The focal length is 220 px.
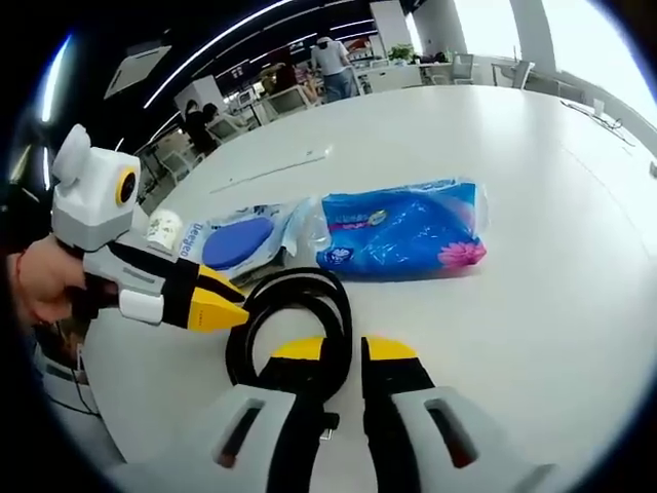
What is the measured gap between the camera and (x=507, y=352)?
9.0 cm

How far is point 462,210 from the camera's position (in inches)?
5.90

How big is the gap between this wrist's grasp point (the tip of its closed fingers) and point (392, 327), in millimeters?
24

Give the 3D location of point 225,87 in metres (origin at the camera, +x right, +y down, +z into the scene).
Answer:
(-1.825, -2.420, 2.477)

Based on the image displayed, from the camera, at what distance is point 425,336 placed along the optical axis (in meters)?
0.12

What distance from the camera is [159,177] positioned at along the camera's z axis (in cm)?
372.7

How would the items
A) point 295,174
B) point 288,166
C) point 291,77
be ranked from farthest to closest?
point 291,77, point 288,166, point 295,174

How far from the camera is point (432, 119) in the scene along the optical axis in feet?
1.19

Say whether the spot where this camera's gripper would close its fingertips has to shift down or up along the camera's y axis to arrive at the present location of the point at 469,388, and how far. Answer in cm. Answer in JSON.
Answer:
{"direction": "down", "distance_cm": 3.1}

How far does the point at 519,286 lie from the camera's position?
0.11 meters

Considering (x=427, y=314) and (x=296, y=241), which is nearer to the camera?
(x=427, y=314)

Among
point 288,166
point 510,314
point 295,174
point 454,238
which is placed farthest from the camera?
point 288,166

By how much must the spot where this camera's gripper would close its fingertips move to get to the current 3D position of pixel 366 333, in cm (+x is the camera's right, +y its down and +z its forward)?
(0.7, 0.7, 0.6)

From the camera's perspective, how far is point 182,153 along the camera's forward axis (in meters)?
2.30

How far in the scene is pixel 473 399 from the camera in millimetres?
80

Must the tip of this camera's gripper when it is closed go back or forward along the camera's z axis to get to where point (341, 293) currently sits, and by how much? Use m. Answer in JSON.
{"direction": "forward", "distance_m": 0.019}

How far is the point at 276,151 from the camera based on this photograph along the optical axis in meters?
0.47

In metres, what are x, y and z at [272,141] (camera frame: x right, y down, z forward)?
(-0.195, -0.285, 0.566)

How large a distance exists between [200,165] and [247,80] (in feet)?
9.29

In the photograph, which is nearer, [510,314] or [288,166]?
[510,314]

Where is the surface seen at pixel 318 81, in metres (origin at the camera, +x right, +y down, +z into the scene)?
(-0.276, -2.097, 2.326)

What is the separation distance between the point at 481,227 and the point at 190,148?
3941 millimetres

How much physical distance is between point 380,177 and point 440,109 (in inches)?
13.05

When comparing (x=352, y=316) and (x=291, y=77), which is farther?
(x=291, y=77)

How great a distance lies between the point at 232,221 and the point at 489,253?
308 mm

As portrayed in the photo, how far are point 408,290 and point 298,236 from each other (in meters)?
0.10

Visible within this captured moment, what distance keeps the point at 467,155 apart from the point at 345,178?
17.4cm
